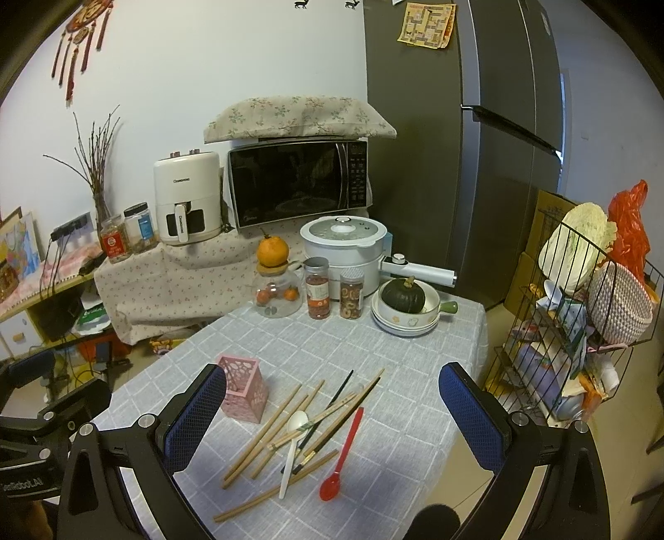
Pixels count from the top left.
The way the dark squash must go, vertically in the frame, to land at the white spoon at (298, 418) is down.
Sliding the dark squash over to the red spoon at (330, 486) would move it in the image in this vertical direction: down.
Carrying the dark squash to the pink holder at (245, 400) means a horizontal move to the left in the frame.
Horizontal move in the image needed to bring the dark squash to the white spoon at (298, 418): left.
Sliding the dark squash over to the pink holder at (245, 400) would move it in the image in this vertical direction: down.
the pink holder at (245, 400) is the destination; in depth from the camera, the dark squash goes closer
